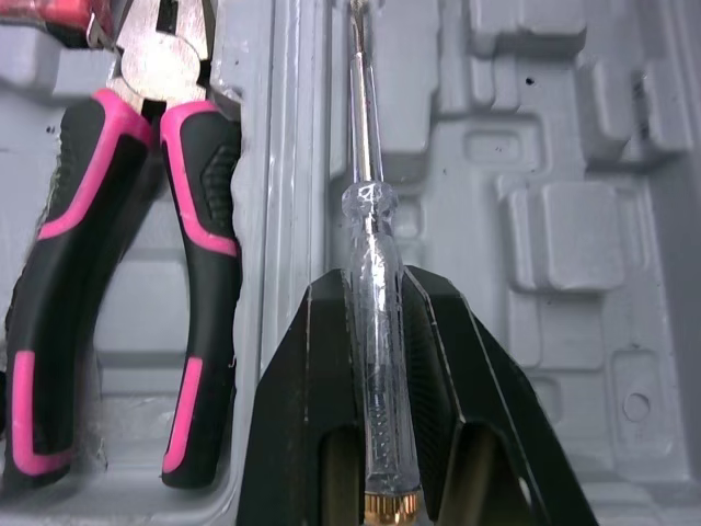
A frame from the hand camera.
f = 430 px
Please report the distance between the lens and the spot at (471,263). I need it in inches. 4.9
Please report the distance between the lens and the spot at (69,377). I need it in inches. 4.1
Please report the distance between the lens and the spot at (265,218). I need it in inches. 4.3
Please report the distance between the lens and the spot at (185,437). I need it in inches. 3.9
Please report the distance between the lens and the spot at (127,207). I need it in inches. 4.8
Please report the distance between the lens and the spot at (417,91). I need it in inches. 4.7
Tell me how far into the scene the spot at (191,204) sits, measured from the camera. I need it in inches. 4.2
